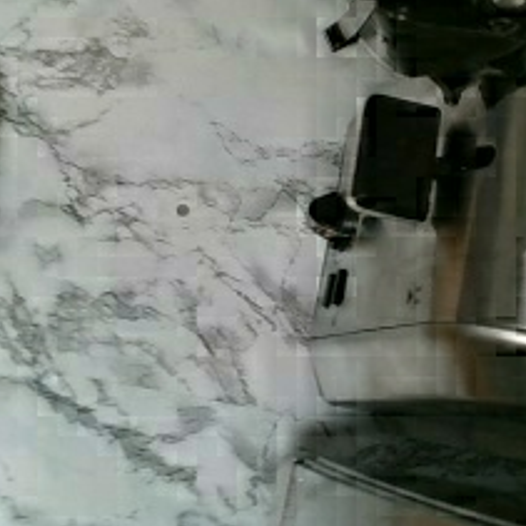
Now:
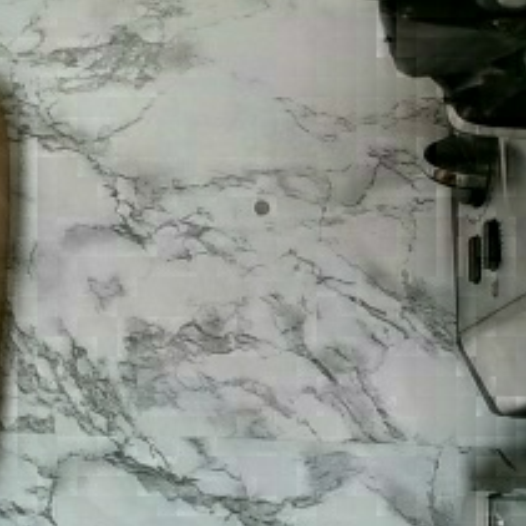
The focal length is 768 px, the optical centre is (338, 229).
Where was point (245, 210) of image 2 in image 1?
[169, 210]
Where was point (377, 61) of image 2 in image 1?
[299, 105]
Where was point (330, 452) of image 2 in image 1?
[198, 406]
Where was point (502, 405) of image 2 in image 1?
[327, 396]
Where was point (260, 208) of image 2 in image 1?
[181, 210]
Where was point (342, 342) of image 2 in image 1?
[224, 326]
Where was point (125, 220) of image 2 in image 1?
[72, 202]
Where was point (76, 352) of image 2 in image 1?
[16, 300]
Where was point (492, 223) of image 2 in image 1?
[343, 272]
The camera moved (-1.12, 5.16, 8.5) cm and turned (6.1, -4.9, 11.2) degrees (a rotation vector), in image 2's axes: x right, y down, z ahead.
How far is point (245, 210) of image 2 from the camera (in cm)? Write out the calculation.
Match in image 1: (169, 210)
Lens distortion: small
Without the rotation = (169, 210) rotated by (-6.1, 4.9, -11.2) degrees = (243, 318)
Disparity in y = 318 - 210 = 108 px
Pixels from centre = 318 - 229 = 89 px
Depth = (focal length * move down - pixels from centre * move ahead) / disparity = (768 * 5.16 - 89 * 8.5) / 108 = (3962.88 - 756.5) / 108 = 3206.38 / 108 = 29.7 cm
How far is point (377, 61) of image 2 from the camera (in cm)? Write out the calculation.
Match in image 1: (299, 105)
Lens distortion: small
Without the rotation = (299, 105) rotated by (-6.1, 4.9, -11.2) degrees = (349, 191)
Disparity in y = 191 - 61 = 130 px
Pixels from centre = 191 - 229 = -38 px
Depth = (focal length * move down - pixels from centre * move ahead) / disparity = (768 * 5.16 - (-38) * 8.5) / 130 = (3962.88 - (-323)) / 130 = 4285.88 / 130 = 33.0 cm
